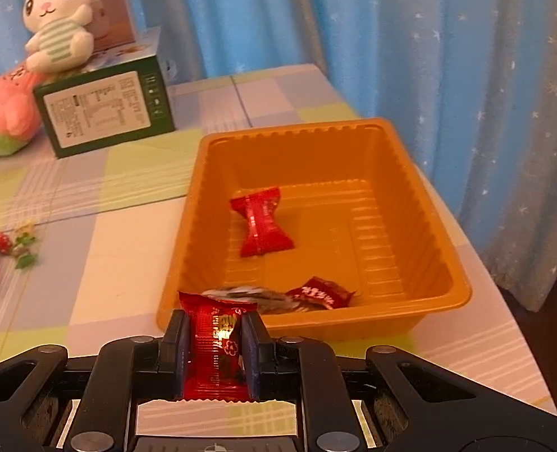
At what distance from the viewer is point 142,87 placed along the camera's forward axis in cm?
57.7

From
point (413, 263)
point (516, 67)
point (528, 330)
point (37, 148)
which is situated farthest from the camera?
point (528, 330)

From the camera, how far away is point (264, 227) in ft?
1.304

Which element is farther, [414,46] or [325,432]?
[414,46]

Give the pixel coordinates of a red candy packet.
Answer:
[218, 337]

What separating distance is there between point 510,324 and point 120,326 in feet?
1.118

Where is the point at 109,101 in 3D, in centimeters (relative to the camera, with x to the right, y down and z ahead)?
(-24.9, -18.9, 57.7)

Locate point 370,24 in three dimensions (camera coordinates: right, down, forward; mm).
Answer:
(212, -432, 831)

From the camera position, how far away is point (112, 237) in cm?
44.8

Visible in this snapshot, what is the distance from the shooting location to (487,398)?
6.8cm

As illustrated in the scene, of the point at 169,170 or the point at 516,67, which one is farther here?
the point at 516,67

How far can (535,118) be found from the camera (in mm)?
893

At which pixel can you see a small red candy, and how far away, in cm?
(320, 292), 33.9 cm

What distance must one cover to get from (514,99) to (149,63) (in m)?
0.833

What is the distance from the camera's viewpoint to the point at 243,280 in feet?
1.256

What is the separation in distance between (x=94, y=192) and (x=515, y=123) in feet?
3.148

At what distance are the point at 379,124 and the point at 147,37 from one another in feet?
1.498

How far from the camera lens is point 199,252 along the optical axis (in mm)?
351

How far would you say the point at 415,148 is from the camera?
3.131 ft
